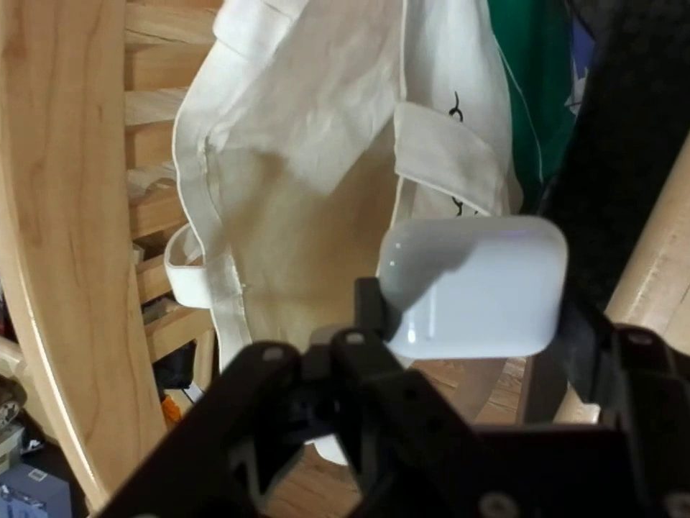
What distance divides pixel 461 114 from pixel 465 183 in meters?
0.062

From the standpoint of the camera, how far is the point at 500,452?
0.091m

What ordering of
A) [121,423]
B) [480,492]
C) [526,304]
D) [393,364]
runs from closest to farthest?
[480,492], [393,364], [526,304], [121,423]

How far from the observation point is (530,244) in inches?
5.76

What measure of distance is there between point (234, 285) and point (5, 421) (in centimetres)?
103.1

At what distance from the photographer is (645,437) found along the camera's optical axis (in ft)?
0.275

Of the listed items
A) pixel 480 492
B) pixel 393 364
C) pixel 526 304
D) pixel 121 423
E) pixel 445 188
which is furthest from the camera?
pixel 121 423

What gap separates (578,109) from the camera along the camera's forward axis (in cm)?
44.9

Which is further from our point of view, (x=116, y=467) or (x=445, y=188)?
(x=116, y=467)

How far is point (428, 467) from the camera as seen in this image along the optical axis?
0.250 feet

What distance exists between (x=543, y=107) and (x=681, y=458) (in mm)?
368

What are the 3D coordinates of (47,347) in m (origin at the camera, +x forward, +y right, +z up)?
(0.296, -0.161, -0.048)

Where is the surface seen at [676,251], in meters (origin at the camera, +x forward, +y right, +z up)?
(0.243, 0.158, 0.004)

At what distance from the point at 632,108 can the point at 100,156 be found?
16.99 inches

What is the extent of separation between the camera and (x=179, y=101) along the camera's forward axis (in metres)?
0.317

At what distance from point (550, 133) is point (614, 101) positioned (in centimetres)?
10.5

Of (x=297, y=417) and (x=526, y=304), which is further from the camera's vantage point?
(x=526, y=304)

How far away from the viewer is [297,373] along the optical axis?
116 millimetres

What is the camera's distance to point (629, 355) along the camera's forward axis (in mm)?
117

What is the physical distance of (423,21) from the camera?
0.863ft

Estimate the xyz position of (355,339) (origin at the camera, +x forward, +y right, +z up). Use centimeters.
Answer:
(12.3, 0.2, -1.9)

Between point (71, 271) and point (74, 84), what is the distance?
100mm

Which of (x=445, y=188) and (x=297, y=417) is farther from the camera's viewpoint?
(x=445, y=188)
